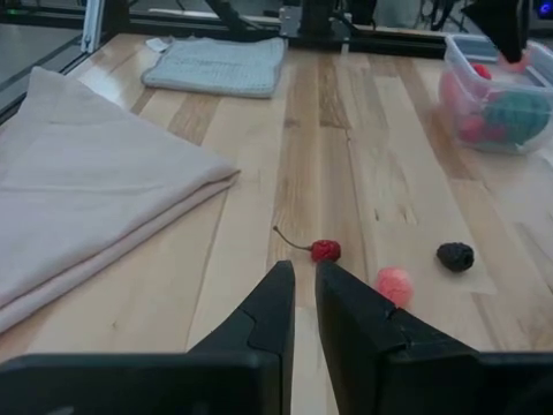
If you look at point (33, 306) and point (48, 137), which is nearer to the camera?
point (33, 306)

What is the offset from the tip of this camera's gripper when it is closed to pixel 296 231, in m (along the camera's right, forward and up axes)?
(0.008, 0.203, 0.000)

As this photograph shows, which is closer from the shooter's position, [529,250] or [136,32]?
[529,250]

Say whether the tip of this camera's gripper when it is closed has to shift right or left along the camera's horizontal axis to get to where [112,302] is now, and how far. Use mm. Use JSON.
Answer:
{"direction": "left", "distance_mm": 119}

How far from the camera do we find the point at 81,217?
0.978 ft

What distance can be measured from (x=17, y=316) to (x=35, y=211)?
0.337ft

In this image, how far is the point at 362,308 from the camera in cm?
7.4

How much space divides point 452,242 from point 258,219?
0.538ft

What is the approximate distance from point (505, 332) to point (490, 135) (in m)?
0.24

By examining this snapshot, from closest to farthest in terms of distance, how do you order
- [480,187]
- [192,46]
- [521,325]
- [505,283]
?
1. [521,325]
2. [505,283]
3. [480,187]
4. [192,46]

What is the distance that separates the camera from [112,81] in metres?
0.51

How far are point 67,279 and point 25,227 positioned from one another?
0.07 m

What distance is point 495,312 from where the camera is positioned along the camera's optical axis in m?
0.26

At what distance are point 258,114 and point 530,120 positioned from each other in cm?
29.6

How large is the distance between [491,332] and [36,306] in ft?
0.98

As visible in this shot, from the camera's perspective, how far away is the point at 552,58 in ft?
1.43

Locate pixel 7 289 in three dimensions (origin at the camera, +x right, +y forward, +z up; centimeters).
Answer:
(-17.1, 23.1, -5.2)

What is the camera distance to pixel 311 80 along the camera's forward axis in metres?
0.56

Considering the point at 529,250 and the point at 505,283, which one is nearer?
the point at 505,283

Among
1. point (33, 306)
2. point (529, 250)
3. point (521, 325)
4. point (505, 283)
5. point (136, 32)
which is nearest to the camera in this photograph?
point (33, 306)

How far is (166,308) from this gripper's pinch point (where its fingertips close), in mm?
168

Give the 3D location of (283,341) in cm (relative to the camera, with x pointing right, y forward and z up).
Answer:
(0.1, 6.4, -2.3)

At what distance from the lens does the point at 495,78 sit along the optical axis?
492 mm

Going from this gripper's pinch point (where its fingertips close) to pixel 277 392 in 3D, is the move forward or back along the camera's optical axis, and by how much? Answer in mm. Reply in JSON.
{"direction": "back", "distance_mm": 57}

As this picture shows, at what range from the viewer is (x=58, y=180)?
1.091 feet

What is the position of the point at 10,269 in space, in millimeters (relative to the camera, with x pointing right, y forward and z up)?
(-179, 245, -41)

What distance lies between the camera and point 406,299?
0.25 meters
